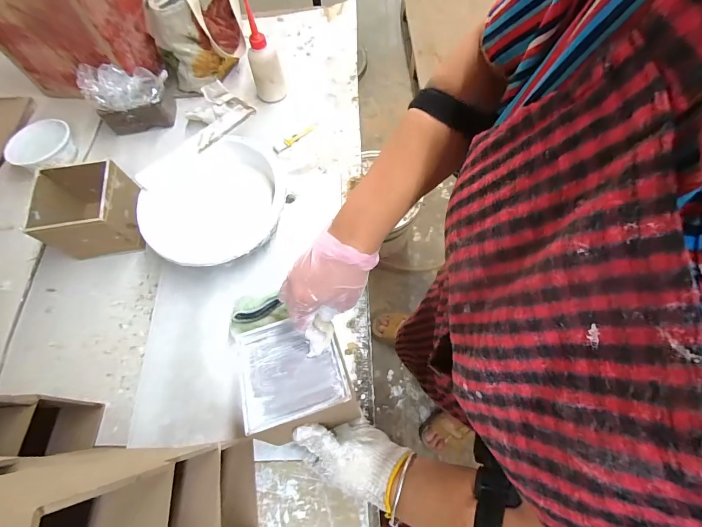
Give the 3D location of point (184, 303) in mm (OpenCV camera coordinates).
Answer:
(-261, 62, 533)

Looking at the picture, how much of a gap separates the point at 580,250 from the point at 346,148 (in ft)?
1.787

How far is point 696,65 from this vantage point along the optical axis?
110 millimetres

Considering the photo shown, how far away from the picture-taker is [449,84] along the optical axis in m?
1.605

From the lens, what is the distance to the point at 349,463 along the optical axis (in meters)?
0.357

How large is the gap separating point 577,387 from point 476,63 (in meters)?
1.745

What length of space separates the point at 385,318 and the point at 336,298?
0.887 metres

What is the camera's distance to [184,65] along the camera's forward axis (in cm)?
67.5

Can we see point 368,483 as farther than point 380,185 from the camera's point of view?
Yes

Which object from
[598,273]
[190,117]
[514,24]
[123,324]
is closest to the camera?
[598,273]

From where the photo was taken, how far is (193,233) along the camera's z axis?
0.496 meters

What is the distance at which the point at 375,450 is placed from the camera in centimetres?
36.9

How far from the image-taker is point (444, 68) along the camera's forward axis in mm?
1573

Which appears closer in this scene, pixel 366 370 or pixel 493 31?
pixel 493 31

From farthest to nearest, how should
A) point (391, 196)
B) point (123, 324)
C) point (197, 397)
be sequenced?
point (123, 324)
point (197, 397)
point (391, 196)

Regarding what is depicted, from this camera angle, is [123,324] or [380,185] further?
[123,324]

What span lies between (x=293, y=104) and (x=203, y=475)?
0.647 m

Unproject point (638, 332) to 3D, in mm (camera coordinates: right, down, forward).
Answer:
(111, 27, 131)

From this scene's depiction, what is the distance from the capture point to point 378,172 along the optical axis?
31.3cm

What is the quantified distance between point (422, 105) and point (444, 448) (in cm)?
99.7

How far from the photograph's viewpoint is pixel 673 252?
0.388 feet

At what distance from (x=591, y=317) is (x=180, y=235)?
1.638 feet

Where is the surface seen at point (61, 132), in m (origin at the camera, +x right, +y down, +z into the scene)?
(-0.558, -0.253, 0.656)
